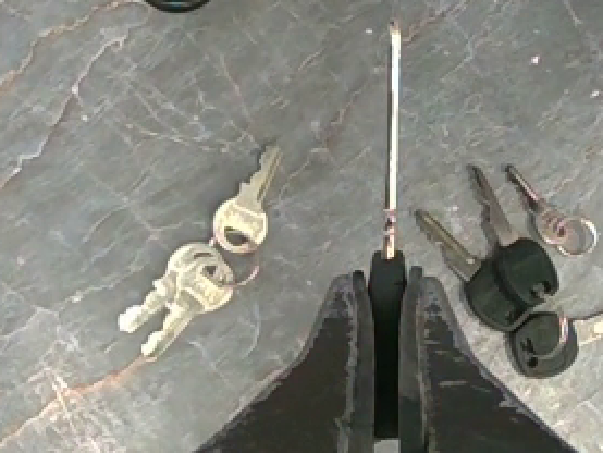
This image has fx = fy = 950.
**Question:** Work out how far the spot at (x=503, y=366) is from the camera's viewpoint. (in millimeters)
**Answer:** 333 mm.

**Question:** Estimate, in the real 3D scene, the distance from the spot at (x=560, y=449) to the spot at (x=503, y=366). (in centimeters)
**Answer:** 26.0 cm.

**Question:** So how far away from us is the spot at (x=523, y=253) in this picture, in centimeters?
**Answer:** 32.7 cm.

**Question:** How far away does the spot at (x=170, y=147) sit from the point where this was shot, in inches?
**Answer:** 12.9 in.

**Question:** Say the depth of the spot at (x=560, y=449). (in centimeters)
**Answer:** 8.0 cm.

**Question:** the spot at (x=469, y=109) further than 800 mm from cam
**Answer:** No.

